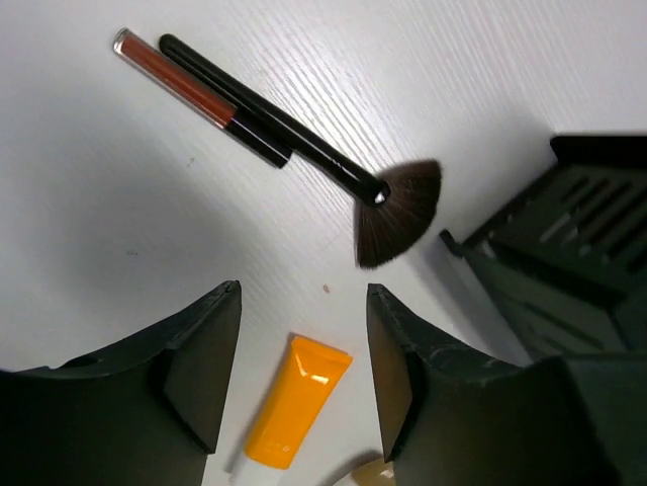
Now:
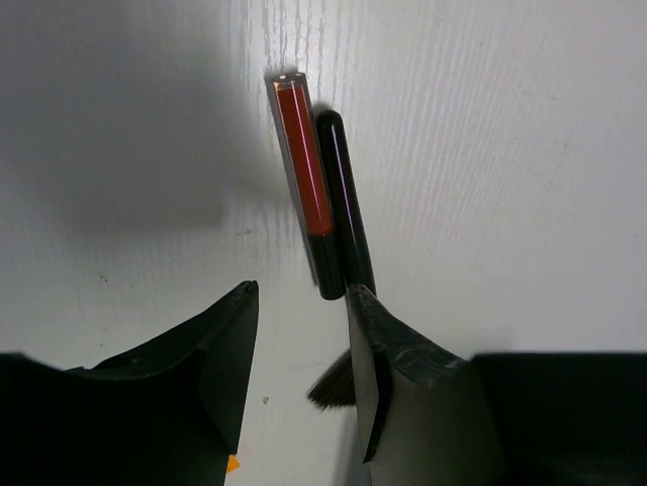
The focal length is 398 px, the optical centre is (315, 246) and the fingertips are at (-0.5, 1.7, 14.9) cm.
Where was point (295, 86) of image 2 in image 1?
[122, 38]
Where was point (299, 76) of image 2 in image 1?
[120, 30]
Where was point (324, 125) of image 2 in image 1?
[165, 48]
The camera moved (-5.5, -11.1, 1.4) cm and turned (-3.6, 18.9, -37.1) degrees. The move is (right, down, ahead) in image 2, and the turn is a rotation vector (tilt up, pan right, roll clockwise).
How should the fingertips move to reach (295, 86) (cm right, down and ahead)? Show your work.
Same point in image 1: (122, 38)
Lens distortion: small
Without the rotation = (122, 38) rotated by (3.6, -18.9, 37.1) degrees = (154, -174)
Parallax in y = -174 − 86 = -260 px
Pixels from centre = -174 − 246 = -420 px
Depth = (focal length × move down − pixels from centre × move ahead) / parallax = (398 × (-11.1) − (-420) × 1.4) / (-260) = (-4417.8 − (-588)) / (-260) = -3829.8 / (-260) = 14.7 cm
Right of the camera = (x − centre x) × depth / focal length = (295 − 315) × 14.7 / 398 = -0.7 cm
Down from the camera = (y − centre y) × depth / focal length = (86 − 246) × 14.7 / 398 = -5.9 cm
From the fingertips = (right, down, depth) − fingertips = (-0.7, -5.9, 14.7) − (-0.5, 1.7, 14.9) = (-0.2, -7.6, -0.2) cm
Between the fingers? no
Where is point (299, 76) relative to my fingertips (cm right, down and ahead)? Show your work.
Same point in image 1: (120, 30)
Lens distortion: small
Without the rotation = (120, 30) rotated by (3.6, -18.9, 37.1) degrees = (158, -183)
Parallax in y = -183 − 76 = -259 px
Pixels from centre = -183 − 246 = -429 px
Depth = (focal length × move down − pixels from centre × move ahead) / parallax = (398 × (-11.1) − (-429) × 1.4) / (-259) = (-4417.8 − (-600.6)) / (-259) = -3817.2 / (-259) = 14.7 cm
Right of the camera = (x − centre x) × depth / focal length = (299 − 315) × 14.7 / 398 = -0.6 cm
Down from the camera = (y − centre y) × depth / focal length = (76 − 246) × 14.7 / 398 = -6.3 cm
From the fingertips = (right, down, depth) − fingertips = (-0.6, -6.3, 14.7) − (-0.5, 1.7, 14.9) = (-0.1, -8.0, -0.2) cm
Between the fingers? no
